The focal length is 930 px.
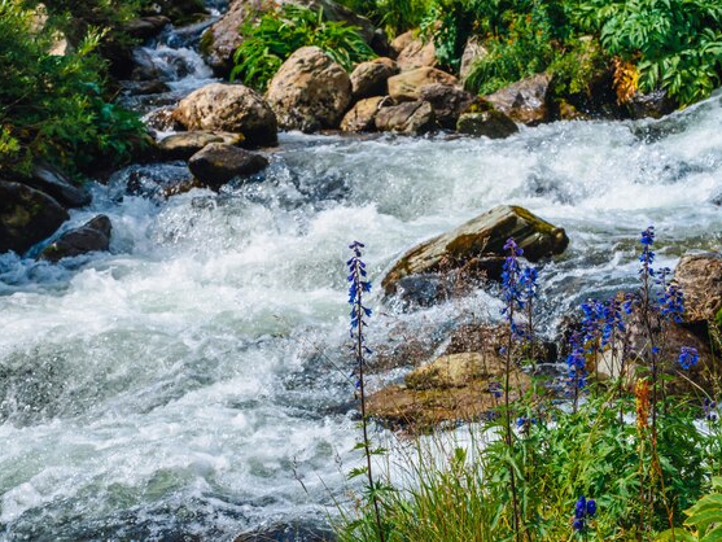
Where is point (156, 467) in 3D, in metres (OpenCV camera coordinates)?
(-1.16, 1.11, 5.26)

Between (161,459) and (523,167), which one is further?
(523,167)

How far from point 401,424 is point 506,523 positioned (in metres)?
2.11

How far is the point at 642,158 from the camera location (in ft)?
35.3

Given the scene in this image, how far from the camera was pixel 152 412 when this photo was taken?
241 inches

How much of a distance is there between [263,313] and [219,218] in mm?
2401

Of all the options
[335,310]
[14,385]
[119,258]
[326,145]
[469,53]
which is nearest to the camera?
[14,385]

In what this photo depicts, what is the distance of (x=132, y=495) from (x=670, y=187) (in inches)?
287

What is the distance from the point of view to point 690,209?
9.44 metres

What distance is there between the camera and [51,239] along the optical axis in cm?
956

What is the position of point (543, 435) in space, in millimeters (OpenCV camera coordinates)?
(616, 553, 3136)

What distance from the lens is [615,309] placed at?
3166mm

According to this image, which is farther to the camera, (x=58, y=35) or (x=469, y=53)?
(x=469, y=53)

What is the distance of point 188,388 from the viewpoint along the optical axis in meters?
6.46

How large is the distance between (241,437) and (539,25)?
9.79 metres

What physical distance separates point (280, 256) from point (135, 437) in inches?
144

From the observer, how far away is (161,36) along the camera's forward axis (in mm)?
17305

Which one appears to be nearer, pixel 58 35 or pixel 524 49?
pixel 58 35

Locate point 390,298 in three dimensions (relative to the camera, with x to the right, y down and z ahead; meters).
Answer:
(0.24, 0.23, 7.62)

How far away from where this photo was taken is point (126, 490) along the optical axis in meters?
5.06

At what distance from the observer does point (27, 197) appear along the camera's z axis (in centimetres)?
955

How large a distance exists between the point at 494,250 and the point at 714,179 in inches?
145

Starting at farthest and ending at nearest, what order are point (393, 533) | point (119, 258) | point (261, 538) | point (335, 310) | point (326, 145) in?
point (326, 145), point (119, 258), point (335, 310), point (261, 538), point (393, 533)
